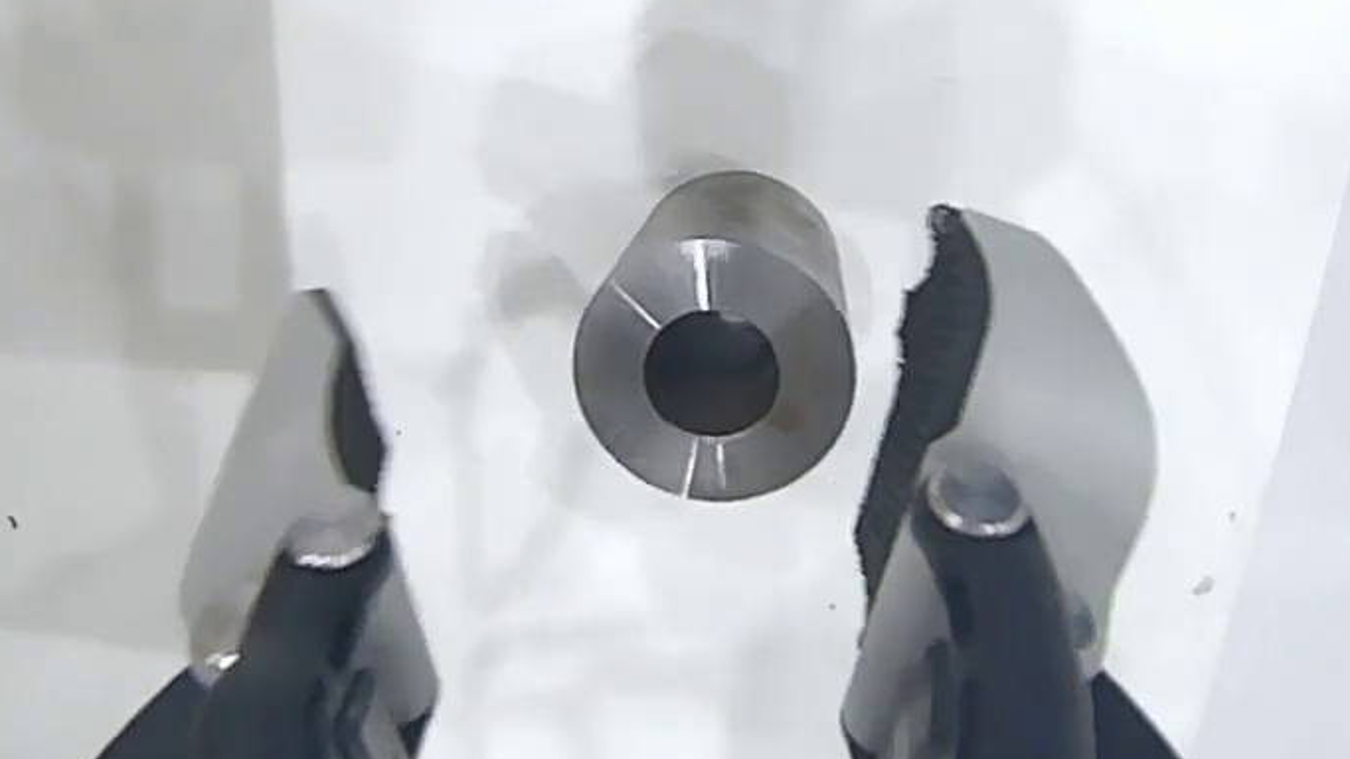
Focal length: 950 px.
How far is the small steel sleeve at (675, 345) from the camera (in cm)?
12.8
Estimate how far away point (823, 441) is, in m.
0.128
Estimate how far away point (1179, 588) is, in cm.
17.4
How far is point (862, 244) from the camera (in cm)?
16.6
